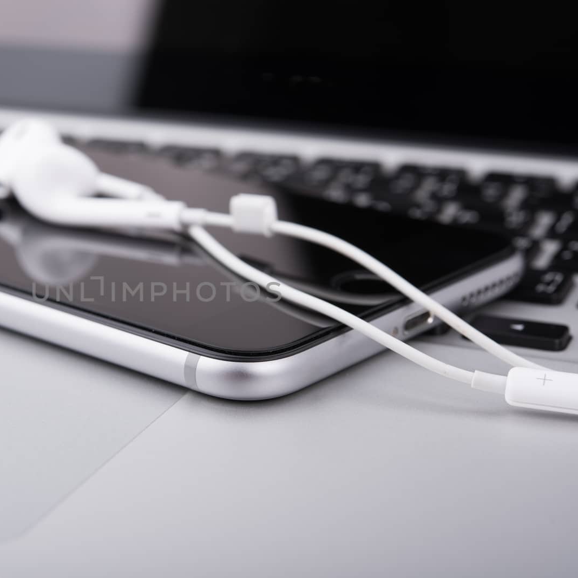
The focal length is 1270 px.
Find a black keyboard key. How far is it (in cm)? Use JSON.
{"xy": [525, 332], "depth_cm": 21.6}
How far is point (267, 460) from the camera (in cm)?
18.7
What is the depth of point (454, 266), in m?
0.23
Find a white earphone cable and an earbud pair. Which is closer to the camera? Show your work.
White earphone cable: at (386, 276), depth ~ 21.2 cm
Earbud pair: at (68, 183), depth ~ 25.7 cm
Compare the depths: 21.2 < 25.7
Closer to the camera: white earphone cable
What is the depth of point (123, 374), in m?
0.21
